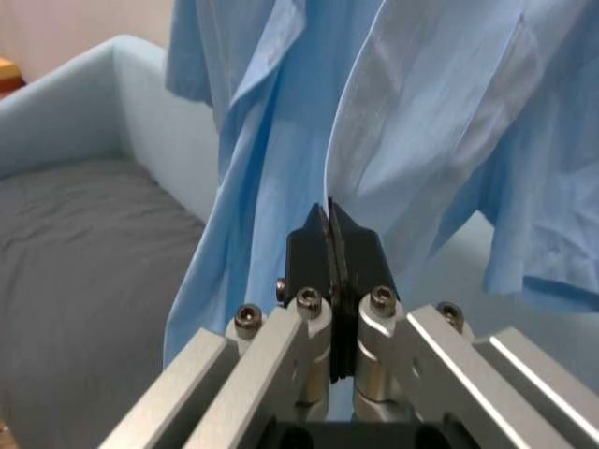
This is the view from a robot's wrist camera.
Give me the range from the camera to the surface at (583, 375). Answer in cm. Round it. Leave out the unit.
52
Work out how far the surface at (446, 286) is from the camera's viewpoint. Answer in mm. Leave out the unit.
647
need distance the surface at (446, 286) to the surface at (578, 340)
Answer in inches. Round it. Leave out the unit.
9
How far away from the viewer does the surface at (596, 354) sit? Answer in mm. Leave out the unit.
510
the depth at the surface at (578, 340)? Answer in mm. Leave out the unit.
523
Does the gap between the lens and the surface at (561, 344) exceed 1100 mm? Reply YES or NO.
NO.
